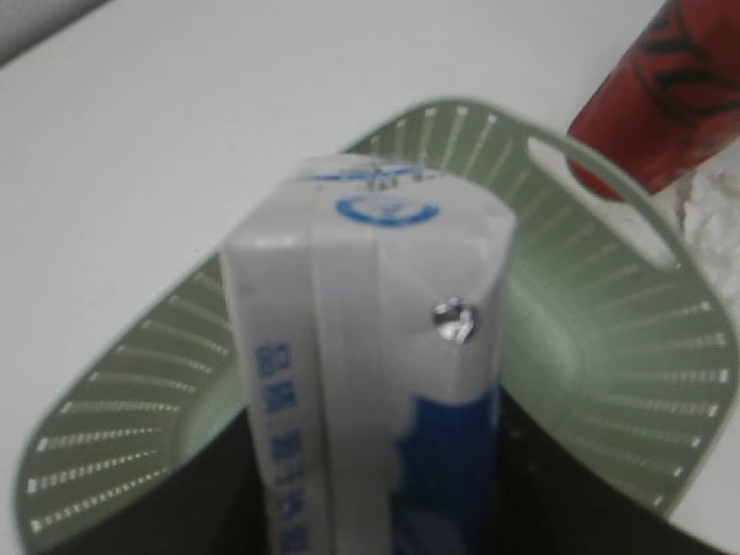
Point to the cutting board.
I can't spot any cutting board.
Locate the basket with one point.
624,348
